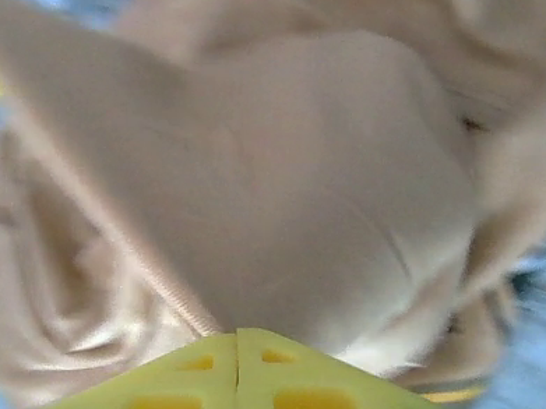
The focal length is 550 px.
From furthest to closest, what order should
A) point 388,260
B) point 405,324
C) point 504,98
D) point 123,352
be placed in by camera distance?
point 123,352 > point 504,98 > point 405,324 > point 388,260

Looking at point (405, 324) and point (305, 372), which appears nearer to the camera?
point (305, 372)

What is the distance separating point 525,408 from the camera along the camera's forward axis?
7.88 inches

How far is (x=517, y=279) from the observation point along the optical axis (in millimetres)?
200

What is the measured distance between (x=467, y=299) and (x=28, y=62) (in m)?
0.159

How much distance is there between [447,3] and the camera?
0.639ft

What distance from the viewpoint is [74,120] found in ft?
0.392

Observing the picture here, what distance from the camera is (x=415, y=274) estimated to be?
14.5 centimetres

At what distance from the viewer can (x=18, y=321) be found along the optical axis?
1.013 feet

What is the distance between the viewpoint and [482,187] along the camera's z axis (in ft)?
0.588

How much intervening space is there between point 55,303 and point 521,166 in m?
0.235

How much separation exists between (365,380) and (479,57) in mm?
159

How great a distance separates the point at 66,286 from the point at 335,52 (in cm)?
19.9

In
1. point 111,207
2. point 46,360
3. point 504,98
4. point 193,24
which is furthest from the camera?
point 46,360

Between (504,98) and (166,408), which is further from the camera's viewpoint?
(504,98)

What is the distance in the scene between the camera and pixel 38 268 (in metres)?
0.306

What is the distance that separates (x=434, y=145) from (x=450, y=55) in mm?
59

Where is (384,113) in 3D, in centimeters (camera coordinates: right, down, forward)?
(3.3, -2.7, 16.2)

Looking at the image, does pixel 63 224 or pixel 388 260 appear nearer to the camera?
pixel 388 260

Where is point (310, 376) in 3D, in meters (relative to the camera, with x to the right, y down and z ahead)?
(0.005, 0.023, 0.075)

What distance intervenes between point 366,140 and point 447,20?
0.076 m

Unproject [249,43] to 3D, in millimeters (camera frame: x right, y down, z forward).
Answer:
(-10, -67, 224)

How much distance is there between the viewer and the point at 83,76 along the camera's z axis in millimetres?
129
